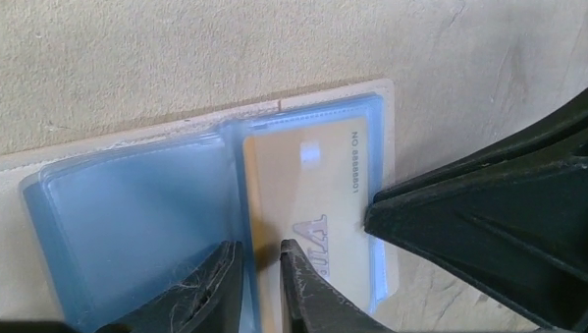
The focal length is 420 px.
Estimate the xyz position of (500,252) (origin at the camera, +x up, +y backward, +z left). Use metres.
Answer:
(-0.031, -0.151, -0.074)

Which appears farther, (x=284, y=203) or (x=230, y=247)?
(x=284, y=203)

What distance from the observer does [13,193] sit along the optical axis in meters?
0.112

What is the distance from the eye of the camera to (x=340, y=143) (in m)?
0.170

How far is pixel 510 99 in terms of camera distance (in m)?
0.242

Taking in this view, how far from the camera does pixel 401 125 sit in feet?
0.637

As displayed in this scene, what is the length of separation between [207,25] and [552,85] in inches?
9.00

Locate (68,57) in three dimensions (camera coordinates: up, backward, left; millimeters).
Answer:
(30, -114, 62)

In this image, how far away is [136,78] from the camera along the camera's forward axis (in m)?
0.126

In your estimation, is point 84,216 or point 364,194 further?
point 364,194

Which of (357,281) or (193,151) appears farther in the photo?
(357,281)

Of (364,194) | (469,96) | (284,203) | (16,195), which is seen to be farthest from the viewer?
(469,96)

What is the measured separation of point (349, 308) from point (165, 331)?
0.120 ft

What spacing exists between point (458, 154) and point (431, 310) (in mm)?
88

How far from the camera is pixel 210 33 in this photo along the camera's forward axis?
136 mm

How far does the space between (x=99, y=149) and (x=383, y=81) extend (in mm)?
117

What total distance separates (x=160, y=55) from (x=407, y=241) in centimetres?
11.3

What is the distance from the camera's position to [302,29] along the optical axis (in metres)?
0.156

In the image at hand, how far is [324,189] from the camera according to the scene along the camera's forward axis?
16.8 cm

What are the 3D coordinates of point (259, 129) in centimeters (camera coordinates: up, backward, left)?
(1.3, -15.0, 1.2)

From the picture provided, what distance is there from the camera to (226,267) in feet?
0.360

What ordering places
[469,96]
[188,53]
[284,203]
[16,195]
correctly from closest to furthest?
[16,195]
[188,53]
[284,203]
[469,96]

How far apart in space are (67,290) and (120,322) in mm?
61
